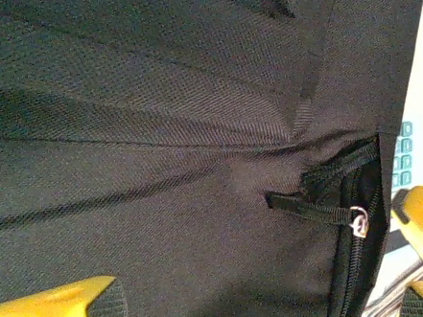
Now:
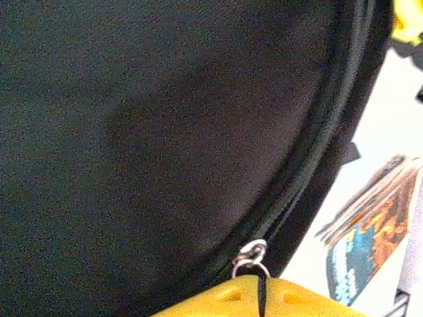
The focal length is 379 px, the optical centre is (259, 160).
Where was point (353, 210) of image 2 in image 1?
[400, 289]
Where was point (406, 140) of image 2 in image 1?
out of view
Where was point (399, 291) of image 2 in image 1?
out of view
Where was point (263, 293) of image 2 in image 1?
on the gripper
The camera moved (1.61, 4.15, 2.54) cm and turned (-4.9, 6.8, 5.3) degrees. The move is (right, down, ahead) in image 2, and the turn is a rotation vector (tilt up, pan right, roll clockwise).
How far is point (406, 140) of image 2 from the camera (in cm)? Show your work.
Match in image 1: out of view, so can't triangulate
Estimated depth ≈ 56.2 cm
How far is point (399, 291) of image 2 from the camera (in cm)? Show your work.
Match in image 1: out of view, so can't triangulate
Estimated depth ≈ 73.3 cm
